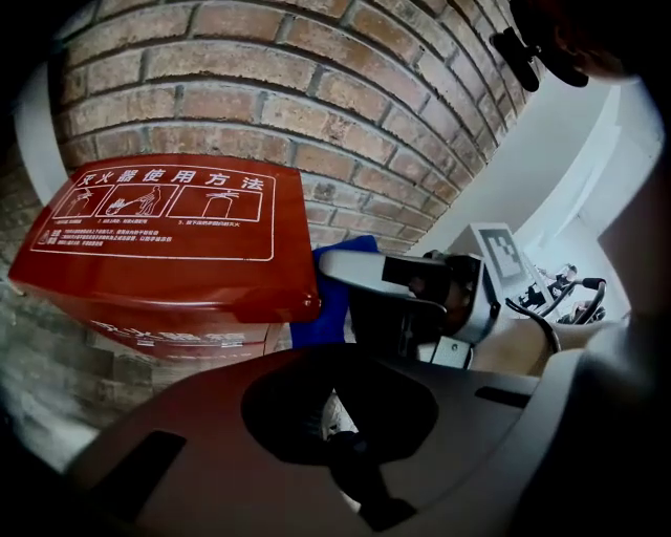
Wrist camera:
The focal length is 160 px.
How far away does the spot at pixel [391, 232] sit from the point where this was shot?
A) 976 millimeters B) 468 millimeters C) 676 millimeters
B) 468 millimeters

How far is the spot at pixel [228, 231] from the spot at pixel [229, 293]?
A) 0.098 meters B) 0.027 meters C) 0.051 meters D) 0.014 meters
C) 0.051 meters

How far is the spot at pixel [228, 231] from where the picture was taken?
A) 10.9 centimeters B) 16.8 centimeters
A) 10.9 centimeters

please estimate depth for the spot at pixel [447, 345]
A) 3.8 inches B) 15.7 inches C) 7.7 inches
A) 3.8 inches

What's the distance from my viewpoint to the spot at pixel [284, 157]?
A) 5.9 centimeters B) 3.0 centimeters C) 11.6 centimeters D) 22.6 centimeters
D) 22.6 centimeters

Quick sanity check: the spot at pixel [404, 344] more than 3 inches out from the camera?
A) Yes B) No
A) Yes

